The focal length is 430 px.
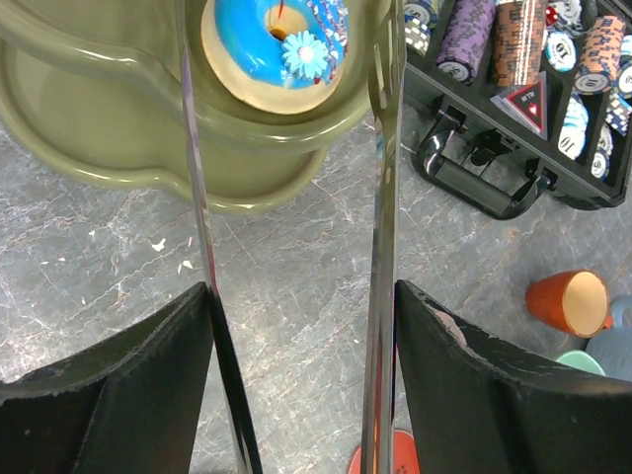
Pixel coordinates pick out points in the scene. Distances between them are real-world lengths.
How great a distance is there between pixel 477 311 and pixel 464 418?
373mm

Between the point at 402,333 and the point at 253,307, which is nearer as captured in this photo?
the point at 402,333

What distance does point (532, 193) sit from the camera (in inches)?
16.56

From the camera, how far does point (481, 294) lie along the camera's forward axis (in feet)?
1.416

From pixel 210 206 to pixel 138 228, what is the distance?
5.4 cm

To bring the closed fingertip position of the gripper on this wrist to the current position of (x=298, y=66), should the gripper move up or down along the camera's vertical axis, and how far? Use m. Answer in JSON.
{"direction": "up", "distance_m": 0.092}

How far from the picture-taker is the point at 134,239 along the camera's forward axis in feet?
1.016

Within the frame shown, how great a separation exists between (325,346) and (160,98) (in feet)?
0.807

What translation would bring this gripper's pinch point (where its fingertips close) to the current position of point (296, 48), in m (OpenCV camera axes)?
(-0.004, -0.099, 0.032)

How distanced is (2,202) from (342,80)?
23.8cm

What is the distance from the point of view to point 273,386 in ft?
1.122

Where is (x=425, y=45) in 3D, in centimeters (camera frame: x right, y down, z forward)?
(9.0, -15.8, 35.3)

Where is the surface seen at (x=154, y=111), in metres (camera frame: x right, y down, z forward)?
(-0.121, -0.094, 0.317)

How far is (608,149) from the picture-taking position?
0.465 m

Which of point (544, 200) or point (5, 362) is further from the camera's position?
point (544, 200)

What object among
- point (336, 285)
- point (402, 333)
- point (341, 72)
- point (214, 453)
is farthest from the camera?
point (336, 285)

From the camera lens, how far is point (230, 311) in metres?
0.333

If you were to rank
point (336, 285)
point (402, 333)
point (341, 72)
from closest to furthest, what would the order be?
point (402, 333) → point (341, 72) → point (336, 285)

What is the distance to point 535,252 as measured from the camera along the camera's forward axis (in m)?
0.465

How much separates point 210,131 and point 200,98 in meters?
0.015

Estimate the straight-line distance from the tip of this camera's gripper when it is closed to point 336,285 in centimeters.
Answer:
22.3

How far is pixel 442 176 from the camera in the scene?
1.308ft

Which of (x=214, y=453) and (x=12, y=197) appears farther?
(x=214, y=453)

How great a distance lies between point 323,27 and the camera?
0.189 metres

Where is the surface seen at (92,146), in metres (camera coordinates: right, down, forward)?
(-0.158, -0.064, 0.297)

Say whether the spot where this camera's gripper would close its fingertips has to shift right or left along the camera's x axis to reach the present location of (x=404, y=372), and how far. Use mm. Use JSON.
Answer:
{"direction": "right", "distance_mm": 32}

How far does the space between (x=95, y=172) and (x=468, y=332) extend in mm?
275
